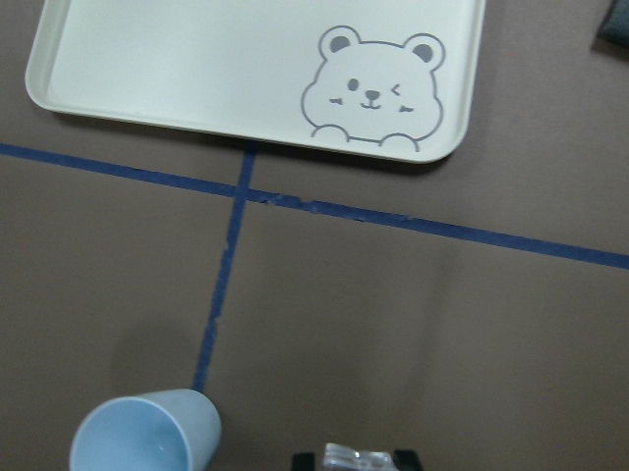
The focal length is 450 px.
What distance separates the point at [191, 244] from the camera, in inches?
around 14.6 inches
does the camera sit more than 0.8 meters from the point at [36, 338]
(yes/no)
no
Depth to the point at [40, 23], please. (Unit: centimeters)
around 41.2 centimeters
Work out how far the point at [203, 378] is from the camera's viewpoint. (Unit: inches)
around 13.9 inches
